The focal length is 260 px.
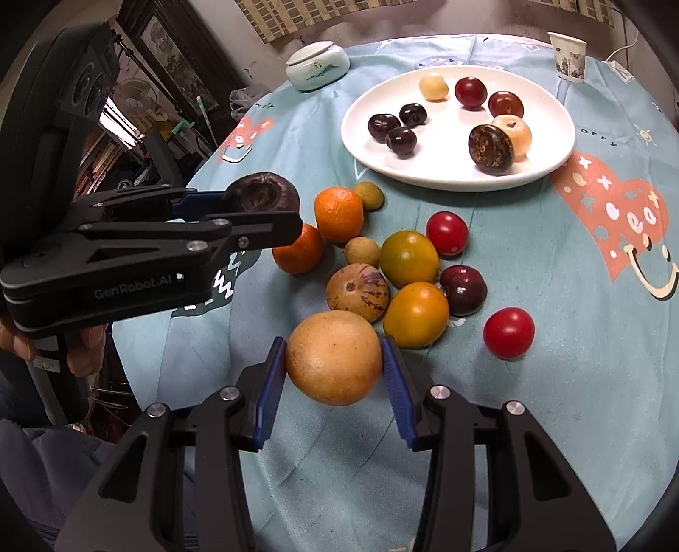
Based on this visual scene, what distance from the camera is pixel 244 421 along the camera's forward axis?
0.068 metres

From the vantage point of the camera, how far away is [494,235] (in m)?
0.166

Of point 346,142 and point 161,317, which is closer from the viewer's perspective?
point 346,142

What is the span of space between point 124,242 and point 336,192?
0.164m

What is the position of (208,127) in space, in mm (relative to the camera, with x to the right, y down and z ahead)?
(-862, -1012, 1395)

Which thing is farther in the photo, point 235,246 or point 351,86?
point 351,86

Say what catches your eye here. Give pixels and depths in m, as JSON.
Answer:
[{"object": "tan-orange fruit", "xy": [334, 357], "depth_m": 0.103}]

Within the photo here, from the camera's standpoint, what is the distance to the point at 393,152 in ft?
0.781

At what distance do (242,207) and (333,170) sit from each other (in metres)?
0.165

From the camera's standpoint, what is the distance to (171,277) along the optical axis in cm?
6.7

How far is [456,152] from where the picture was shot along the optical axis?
0.685 feet

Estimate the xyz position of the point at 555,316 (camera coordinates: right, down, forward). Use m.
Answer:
(0.143, 0.026, 0.124)

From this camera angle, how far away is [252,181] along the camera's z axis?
5.34 inches

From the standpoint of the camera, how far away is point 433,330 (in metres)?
0.137

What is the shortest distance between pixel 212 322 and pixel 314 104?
390 millimetres

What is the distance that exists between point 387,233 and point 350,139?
112 millimetres

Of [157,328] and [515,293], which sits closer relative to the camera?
[515,293]

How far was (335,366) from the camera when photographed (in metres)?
0.102
